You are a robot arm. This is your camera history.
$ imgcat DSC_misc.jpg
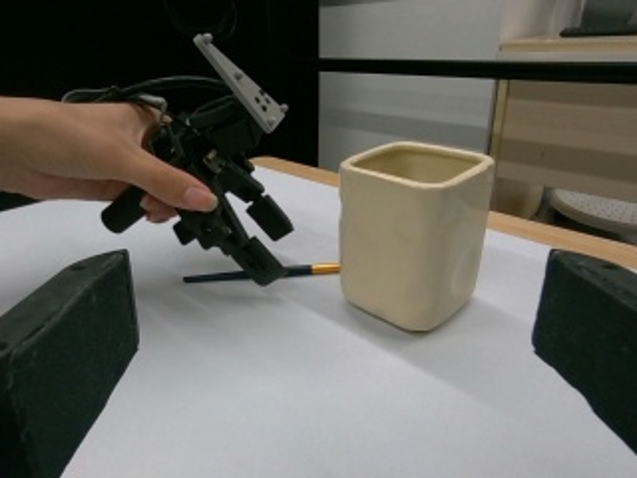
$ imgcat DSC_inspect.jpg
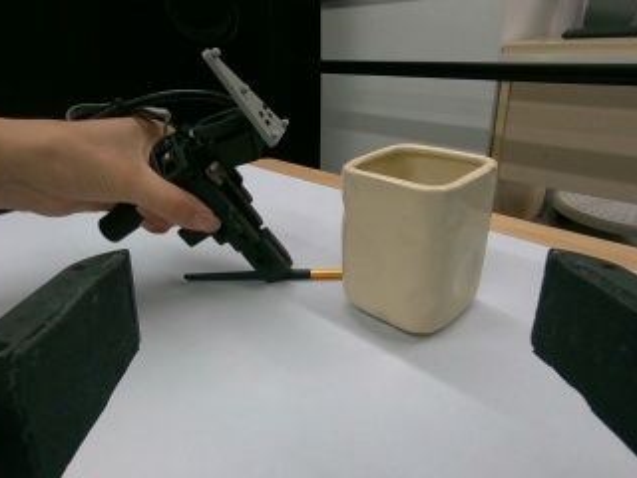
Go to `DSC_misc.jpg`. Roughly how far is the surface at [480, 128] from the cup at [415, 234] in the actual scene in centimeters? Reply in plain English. The surface at [480, 128] and the cup at [415, 234] are 134.9 cm apart.
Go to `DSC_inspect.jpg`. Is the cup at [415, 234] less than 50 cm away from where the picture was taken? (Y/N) Y
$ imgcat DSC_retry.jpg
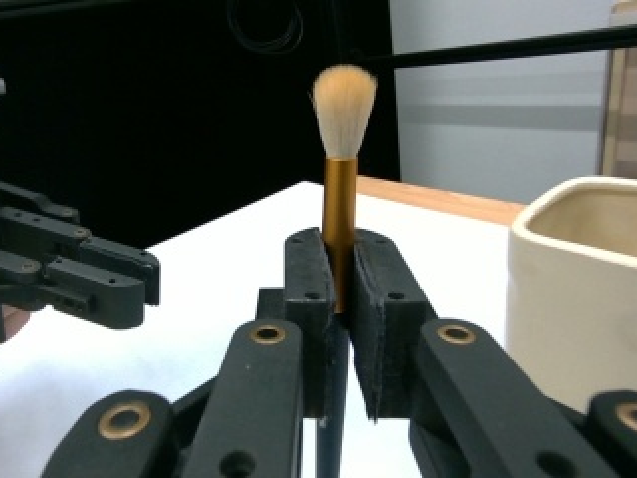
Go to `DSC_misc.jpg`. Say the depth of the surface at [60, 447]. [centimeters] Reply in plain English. The surface at [60, 447] lies at roughly 6.6 cm from the camera.
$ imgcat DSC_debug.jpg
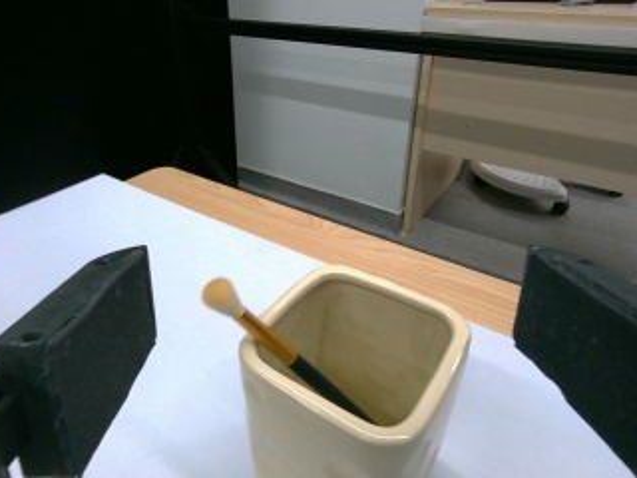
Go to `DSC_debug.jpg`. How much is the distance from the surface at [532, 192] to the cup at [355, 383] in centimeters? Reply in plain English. The surface at [532, 192] and the cup at [355, 383] sit about 167.4 cm from each other.
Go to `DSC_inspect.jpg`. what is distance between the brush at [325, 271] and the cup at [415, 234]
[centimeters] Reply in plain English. The distance of the brush at [325, 271] from the cup at [415, 234] is about 12.5 cm.
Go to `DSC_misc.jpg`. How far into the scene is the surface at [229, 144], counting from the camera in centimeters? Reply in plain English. From where the picture was taken, the surface at [229, 144] is about 31.3 cm away.
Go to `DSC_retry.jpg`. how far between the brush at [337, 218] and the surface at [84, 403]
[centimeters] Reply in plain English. The brush at [337, 218] and the surface at [84, 403] are 28.7 cm apart.
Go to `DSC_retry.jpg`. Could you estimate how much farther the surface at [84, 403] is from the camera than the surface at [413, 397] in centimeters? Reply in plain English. With the surface at [413, 397] set to zero depth, the surface at [84, 403] sits at 21.9 cm.
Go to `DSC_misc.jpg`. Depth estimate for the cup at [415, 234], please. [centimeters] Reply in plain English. The camera sees the cup at [415, 234] at a depth of 25.3 cm.
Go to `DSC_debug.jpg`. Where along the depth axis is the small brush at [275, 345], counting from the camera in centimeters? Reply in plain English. The small brush at [275, 345] sits 18.4 cm from the camera.
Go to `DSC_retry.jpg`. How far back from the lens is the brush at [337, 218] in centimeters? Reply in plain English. The brush at [337, 218] is at a depth of 10.2 cm.
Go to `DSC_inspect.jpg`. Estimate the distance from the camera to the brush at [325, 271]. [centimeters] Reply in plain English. As far as I can tell, the brush at [325, 271] is 36.3 cm from the camera.
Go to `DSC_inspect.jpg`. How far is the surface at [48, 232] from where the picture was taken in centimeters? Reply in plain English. The depth at the surface at [48, 232] is 46.7 cm.
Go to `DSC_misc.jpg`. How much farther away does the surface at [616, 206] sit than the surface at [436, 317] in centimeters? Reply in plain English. The surface at [616, 206] sits deeper in the scene than the surface at [436, 317], by 147.6 cm.
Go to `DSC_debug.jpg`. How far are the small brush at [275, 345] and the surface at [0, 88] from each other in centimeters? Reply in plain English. The direct distance between the small brush at [275, 345] and the surface at [0, 88] works out to 134.8 cm.
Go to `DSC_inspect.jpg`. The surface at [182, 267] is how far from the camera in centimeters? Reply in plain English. The depth of the surface at [182, 267] is 38.6 cm.
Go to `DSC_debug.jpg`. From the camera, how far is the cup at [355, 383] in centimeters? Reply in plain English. The camera is separated from the cup at [355, 383] by 25.2 cm.
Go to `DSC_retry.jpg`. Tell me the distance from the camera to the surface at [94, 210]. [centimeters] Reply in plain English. The surface at [94, 210] sits 125.5 cm from the camera.
